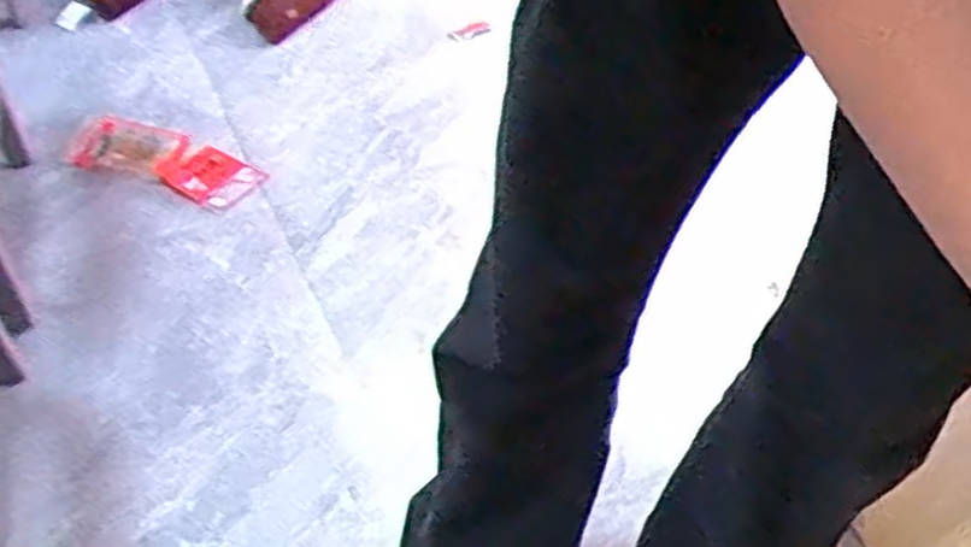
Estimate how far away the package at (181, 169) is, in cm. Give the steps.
Opposite edges: (79, 133), (255, 189)
Actual span ≈ 27.4 cm
Span in pixels = √((255 - 79)² + (189 - 133)²) = 185 px
Focal length ≈ 920 px
Distance = focal length × actual span / span in pixels = 920 × 27.4 / 185 = 136.3 cm
